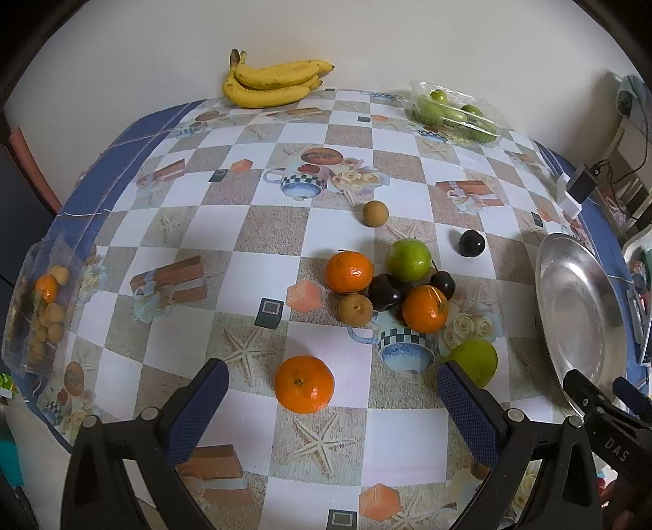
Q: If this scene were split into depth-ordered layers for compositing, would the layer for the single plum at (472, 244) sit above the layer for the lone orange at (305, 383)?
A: No
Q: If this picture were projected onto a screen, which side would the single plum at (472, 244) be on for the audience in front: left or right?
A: Right
